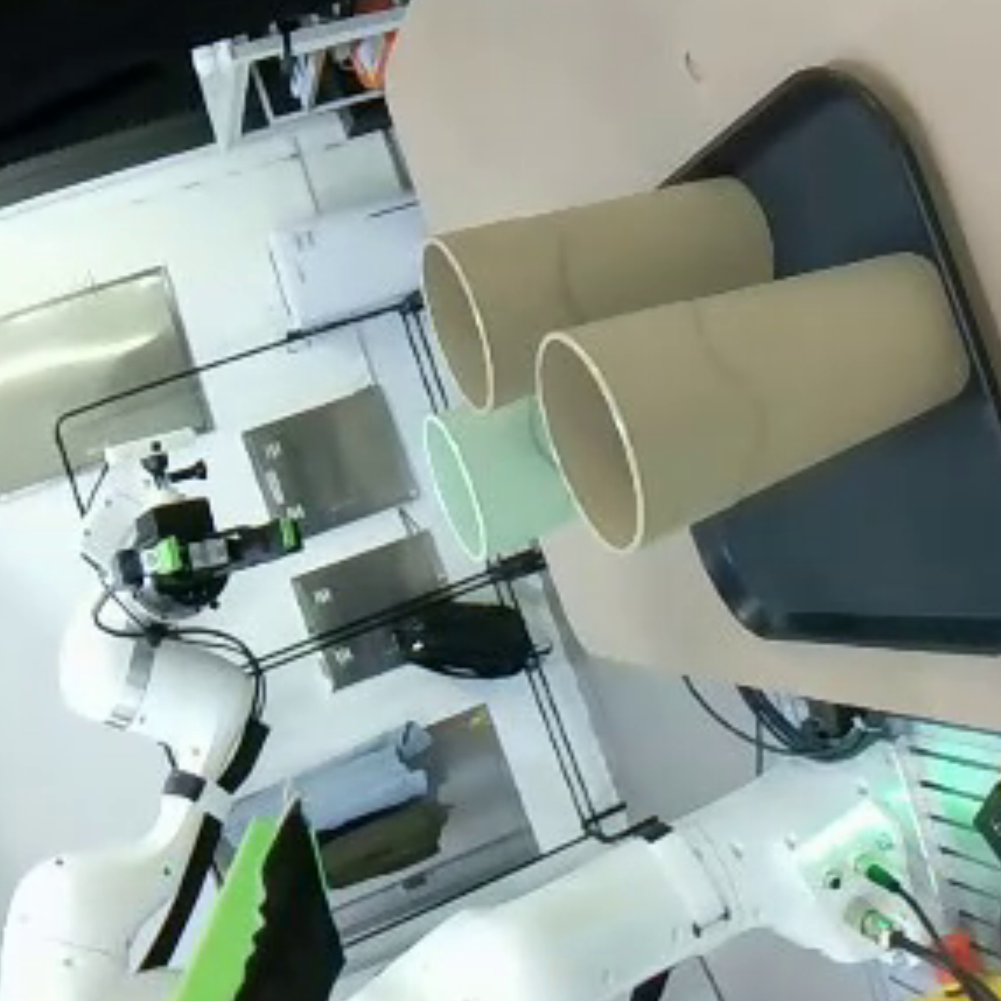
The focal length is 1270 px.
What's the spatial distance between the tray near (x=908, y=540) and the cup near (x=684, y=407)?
19.1 centimetres
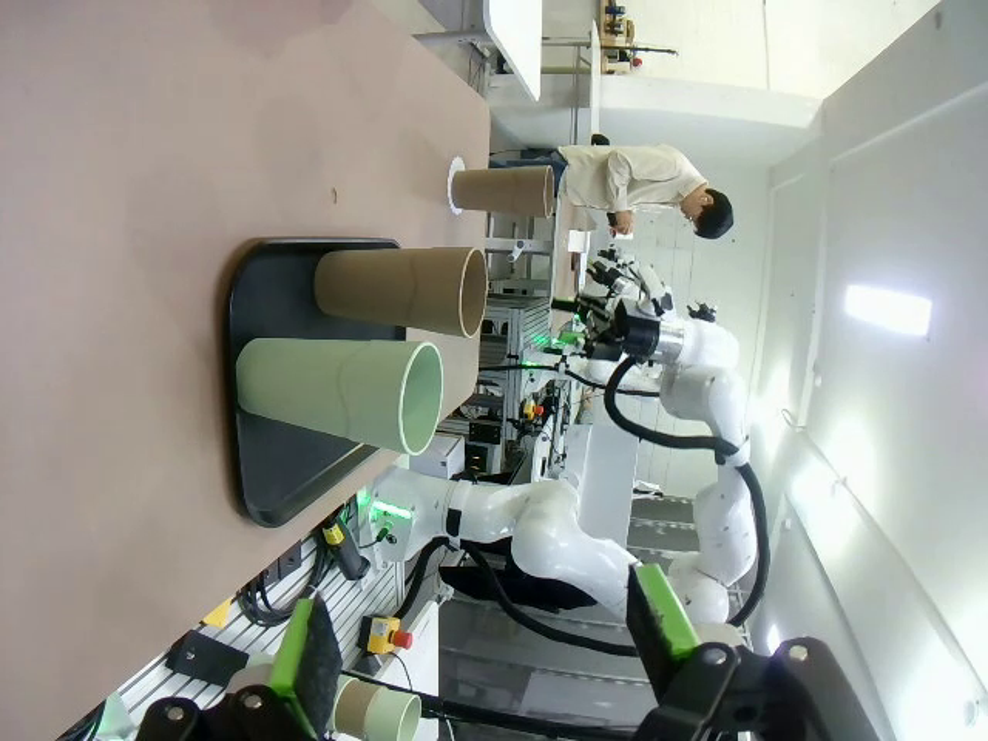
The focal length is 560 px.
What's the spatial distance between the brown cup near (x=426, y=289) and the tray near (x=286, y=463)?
21.9 centimetres
